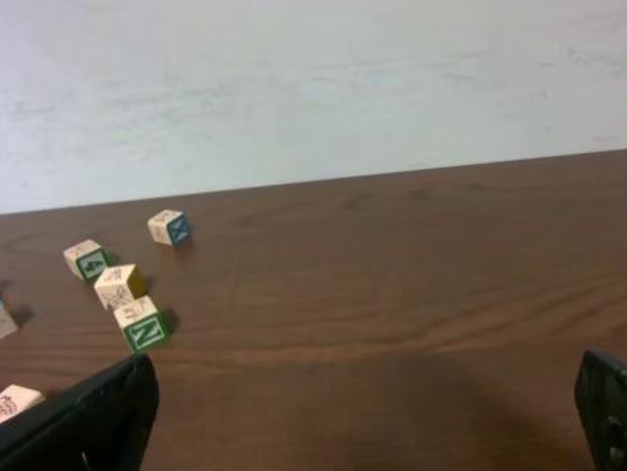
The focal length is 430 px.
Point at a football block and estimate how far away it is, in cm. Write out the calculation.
Location: (140, 318)
Edges: (131, 302), (153, 346)
Size in pixels = sqrt((153 - 131)^2 + (346 - 302)^2) = 49 px
Actual size: about 4.2 cm
Distance from the camera = focal length * actual size / size in pixels = 430 * 4.2 / 49 = 36.9 cm
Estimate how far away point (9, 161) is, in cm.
58.5
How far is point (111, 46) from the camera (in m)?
0.52
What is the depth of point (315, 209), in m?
0.54
